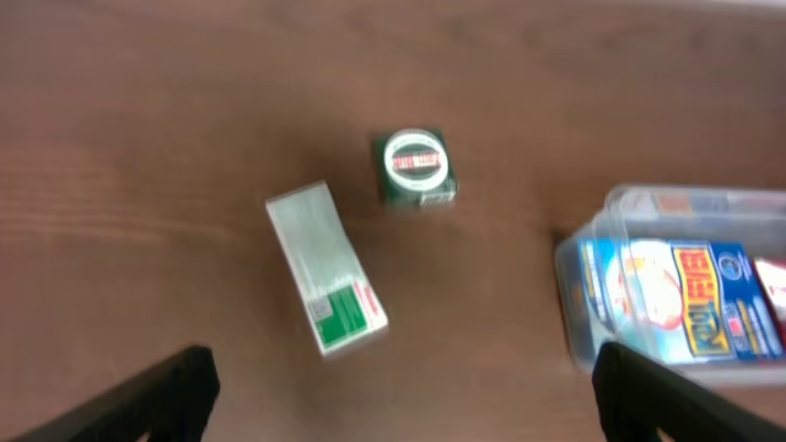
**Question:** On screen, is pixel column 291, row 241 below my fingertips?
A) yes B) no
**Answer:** B

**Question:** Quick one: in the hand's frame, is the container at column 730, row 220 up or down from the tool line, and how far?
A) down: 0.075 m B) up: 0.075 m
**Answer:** A

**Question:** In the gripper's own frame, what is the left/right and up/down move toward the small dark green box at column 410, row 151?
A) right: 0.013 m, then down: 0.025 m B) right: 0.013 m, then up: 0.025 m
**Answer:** A

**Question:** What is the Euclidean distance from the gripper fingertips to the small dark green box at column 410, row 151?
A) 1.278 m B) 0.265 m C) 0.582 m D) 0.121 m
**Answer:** B

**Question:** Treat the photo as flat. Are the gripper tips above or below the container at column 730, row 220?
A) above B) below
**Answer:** B

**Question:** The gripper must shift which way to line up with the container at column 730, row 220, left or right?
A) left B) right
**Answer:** B

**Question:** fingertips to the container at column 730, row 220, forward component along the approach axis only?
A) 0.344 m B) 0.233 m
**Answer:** B

